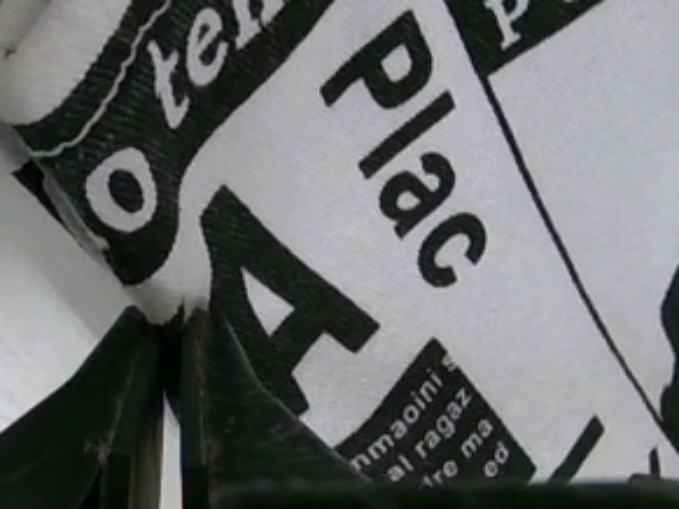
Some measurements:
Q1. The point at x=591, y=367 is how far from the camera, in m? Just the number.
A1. 0.215

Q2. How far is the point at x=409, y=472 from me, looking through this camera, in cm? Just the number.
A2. 19.3

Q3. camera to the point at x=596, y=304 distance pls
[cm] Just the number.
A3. 20.9

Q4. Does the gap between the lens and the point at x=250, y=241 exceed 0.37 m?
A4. No

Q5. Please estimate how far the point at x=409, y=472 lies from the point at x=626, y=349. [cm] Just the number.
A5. 6.1

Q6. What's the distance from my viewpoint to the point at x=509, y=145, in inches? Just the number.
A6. 7.1

